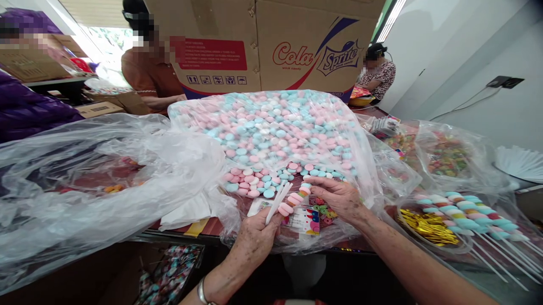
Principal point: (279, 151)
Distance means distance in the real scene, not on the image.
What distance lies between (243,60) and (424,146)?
708 millimetres

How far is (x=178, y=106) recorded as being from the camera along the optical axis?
0.328 m

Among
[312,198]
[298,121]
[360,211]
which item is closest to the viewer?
[360,211]

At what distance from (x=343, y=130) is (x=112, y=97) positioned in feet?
6.271

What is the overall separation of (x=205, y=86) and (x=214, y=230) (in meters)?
0.565

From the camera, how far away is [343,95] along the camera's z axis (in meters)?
0.598

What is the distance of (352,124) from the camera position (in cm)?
39.4

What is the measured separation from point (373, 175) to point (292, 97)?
365 millimetres

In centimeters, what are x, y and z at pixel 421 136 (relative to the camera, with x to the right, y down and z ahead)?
(48.7, -7.0, 45.8)

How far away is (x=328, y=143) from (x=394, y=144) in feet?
1.069

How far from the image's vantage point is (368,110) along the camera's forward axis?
1017 mm

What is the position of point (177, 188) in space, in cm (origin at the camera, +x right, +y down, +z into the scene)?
(-16.6, 7.9, 21.6)

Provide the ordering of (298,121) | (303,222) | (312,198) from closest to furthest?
(303,222), (312,198), (298,121)

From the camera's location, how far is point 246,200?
32.7 centimetres

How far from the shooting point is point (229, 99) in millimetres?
356

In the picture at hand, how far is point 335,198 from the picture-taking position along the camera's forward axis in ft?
0.789

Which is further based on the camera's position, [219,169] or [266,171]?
[266,171]

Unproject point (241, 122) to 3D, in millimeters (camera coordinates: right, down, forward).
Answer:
(-100, -101, 344)

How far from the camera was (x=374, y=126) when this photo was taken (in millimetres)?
528

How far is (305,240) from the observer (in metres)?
0.260

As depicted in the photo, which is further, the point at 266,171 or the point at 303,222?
the point at 266,171

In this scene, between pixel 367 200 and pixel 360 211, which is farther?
pixel 367 200

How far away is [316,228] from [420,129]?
0.564 m
